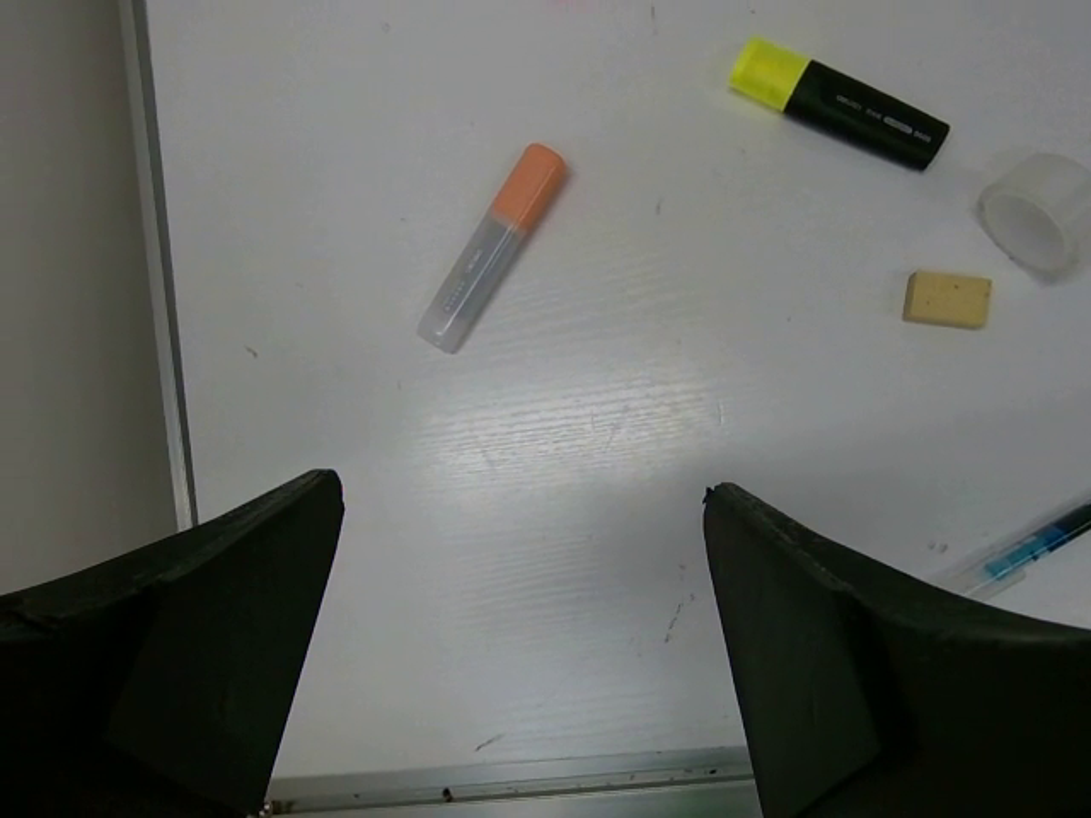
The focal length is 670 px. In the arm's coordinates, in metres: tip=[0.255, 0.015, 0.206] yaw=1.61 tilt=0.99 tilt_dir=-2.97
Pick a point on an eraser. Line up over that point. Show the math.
Eraser: at (946, 299)
Where the gripper would land: (610, 486)
Offset right in the image ~ 0.156 m
Offset up in the image ~ 0.086 m
Image right, in the arm's axes = (cos(yaw), sin(yaw)) = (cos(1.61), sin(1.61)) = (-0.039, 0.999)
Image up, in the arm's axes = (-sin(yaw), cos(yaw)) = (-0.999, -0.039)
Move = offset right * image right + offset up * image up = 0.156 * (-0.039, 0.999) + 0.086 * (-0.999, -0.039) = (-0.092, 0.152) m
New position = tip + move = (0.255, 0.015) + (-0.092, 0.152) = (0.163, 0.167) m
Length of the move = sqrt((-0.092)**2 + 0.152**2) = 0.178 m
Lined up before moving (within 0.02 m)? 0.178 >= 0.02, so no
